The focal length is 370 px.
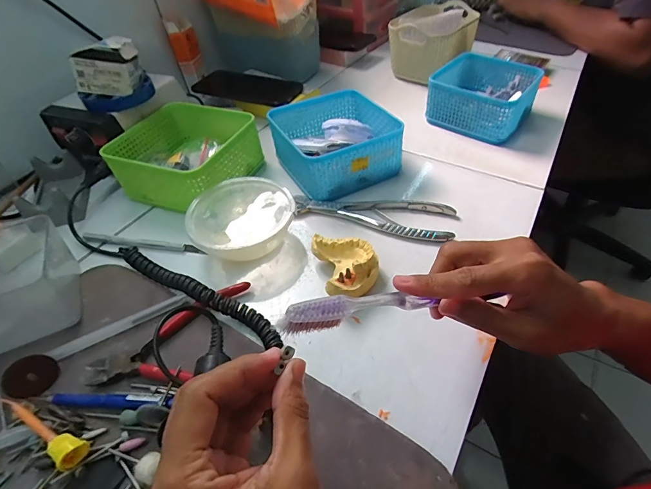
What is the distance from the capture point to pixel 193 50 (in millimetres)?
599

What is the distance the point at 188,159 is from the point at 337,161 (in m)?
0.194

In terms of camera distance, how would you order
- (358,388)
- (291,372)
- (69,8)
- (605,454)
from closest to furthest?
1. (291,372)
2. (358,388)
3. (605,454)
4. (69,8)

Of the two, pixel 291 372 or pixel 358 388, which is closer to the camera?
pixel 291 372

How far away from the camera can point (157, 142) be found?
0.492 metres

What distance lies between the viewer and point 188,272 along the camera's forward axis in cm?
39.7

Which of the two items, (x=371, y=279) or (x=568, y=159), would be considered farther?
(x=568, y=159)

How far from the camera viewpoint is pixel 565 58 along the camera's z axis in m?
0.648

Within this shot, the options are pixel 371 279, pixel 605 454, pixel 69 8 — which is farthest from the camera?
pixel 69 8

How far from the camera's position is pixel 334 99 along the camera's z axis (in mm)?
493

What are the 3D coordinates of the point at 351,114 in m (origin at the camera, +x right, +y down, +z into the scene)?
(0.039, -0.179, 0.505)

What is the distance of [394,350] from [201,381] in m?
0.166

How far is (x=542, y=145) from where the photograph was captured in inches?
19.65

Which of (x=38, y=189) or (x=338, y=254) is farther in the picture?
(x=38, y=189)

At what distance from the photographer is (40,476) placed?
266mm

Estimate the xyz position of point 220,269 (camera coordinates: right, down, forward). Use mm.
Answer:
(-108, 26, 401)

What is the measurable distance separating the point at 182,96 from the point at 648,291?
1.537 metres

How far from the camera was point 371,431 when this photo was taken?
255 millimetres

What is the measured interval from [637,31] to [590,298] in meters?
0.661

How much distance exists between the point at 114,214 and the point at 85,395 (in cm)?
22.1

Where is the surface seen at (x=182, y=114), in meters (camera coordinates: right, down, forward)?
(-0.176, -0.164, 0.489)

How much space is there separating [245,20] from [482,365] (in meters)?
0.602

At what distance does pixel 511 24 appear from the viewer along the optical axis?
0.767 meters
